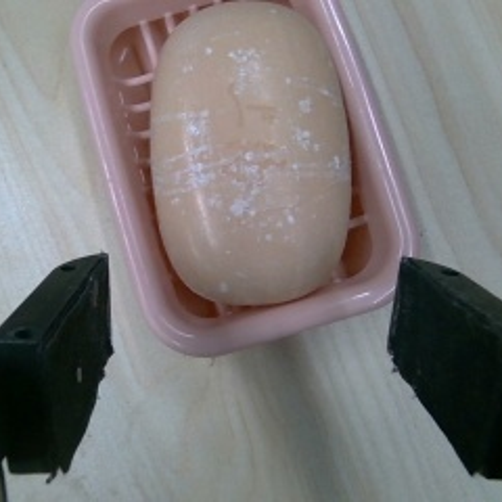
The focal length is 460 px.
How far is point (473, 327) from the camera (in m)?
0.068
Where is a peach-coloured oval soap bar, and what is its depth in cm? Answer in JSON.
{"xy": [252, 166], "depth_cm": 12.4}
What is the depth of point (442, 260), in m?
0.164
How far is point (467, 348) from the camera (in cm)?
7.0
